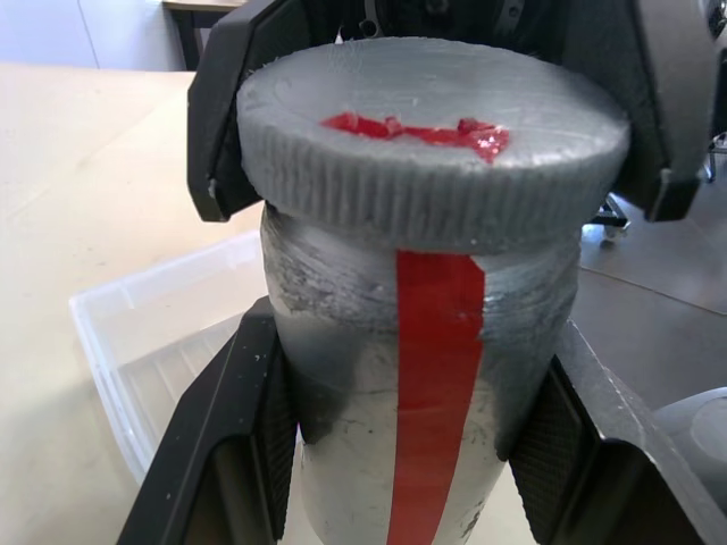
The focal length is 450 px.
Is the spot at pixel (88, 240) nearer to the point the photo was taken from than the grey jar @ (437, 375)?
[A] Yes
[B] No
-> B
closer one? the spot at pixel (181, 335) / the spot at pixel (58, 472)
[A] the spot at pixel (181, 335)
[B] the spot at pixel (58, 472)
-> B
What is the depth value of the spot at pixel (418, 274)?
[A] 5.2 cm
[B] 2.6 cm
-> A
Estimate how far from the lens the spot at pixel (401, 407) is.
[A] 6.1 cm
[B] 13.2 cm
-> A
